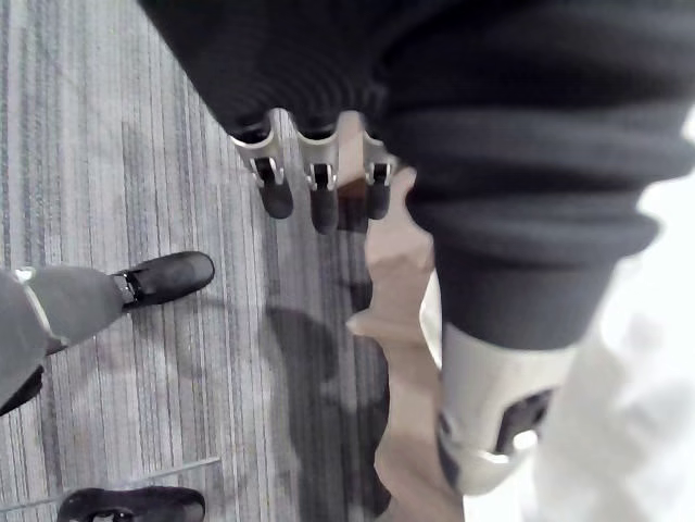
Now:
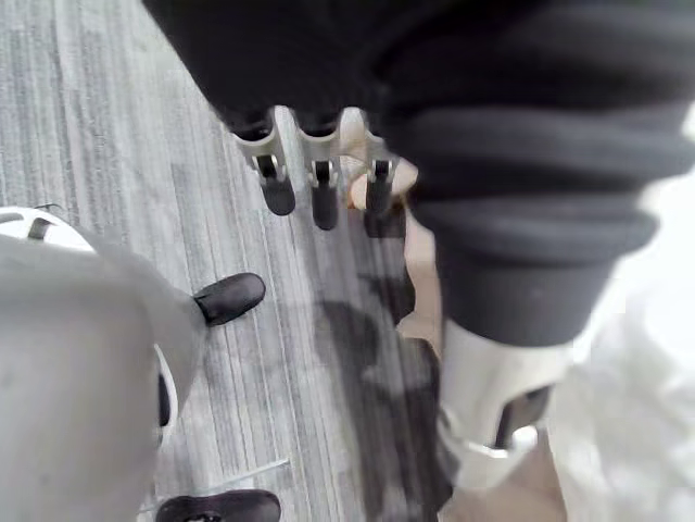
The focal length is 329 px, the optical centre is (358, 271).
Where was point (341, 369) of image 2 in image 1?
[289, 365]
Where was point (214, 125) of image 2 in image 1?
[177, 89]
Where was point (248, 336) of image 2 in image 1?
[188, 321]
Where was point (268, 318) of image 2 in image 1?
[215, 303]
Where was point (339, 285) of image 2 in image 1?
[297, 276]
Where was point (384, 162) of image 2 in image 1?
on the gripper
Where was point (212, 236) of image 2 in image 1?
[160, 207]
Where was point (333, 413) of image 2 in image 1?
[276, 411]
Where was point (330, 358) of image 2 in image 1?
[279, 352]
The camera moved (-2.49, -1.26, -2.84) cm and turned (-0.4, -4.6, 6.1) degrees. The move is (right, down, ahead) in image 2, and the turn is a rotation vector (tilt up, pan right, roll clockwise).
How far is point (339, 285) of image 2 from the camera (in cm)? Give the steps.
Same point in image 1: (297, 276)
Lens distortion: small
With the camera's turn undone = (297, 276) rotated by (0.4, 4.6, -6.1) degrees = (325, 279)
Shift in x = 325 − 339 = -14 px
Pixels from centre = 325 − 358 = -33 px
Depth = (focal length × move right − pixels from centre × move ahead) ÷ shift = (329 × (-2.49) − (-33) × (-2.84)) ÷ (-14) = (-819.21 − 93.72) ÷ (-14) = -912.93 ÷ (-14) = 65.2 cm
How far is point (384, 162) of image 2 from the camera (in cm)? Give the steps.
Same point in image 1: it moves with the camera, so can't triangulate
Depth by eye ≈ 15.5 cm
